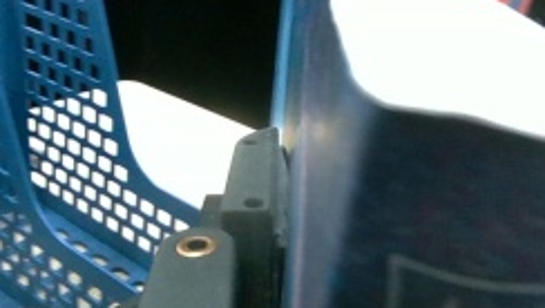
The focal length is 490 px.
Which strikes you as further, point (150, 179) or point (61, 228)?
point (61, 228)

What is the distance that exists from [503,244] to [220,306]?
0.119 ft

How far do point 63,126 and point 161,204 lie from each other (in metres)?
0.11

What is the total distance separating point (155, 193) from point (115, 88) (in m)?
0.08

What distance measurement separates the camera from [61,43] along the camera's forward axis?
1.180ft

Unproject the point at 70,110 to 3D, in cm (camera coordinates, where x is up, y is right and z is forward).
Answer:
(3.5, -16.0, 38.5)

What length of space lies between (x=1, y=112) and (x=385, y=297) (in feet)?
0.95

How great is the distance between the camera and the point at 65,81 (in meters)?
0.38

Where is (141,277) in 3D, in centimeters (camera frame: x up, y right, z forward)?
(-9.8, -10.3, 38.8)

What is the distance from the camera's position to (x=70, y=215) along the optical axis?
42.5cm

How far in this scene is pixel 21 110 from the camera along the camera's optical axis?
1.342 ft

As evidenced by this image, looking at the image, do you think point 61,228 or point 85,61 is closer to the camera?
point 85,61

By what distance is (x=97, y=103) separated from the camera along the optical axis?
365 millimetres

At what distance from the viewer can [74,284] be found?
0.31 metres

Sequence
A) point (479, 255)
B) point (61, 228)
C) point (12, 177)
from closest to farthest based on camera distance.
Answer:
point (479, 255)
point (12, 177)
point (61, 228)

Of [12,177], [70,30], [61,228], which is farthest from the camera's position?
[61,228]

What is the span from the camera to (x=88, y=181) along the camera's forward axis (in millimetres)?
398

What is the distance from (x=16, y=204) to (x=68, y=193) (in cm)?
12.0

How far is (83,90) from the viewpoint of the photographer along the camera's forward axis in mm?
375

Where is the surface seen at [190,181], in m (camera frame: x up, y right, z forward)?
(-0.030, -0.089, 0.532)

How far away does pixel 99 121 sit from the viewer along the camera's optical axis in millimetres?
369

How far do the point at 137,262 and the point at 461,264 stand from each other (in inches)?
15.30
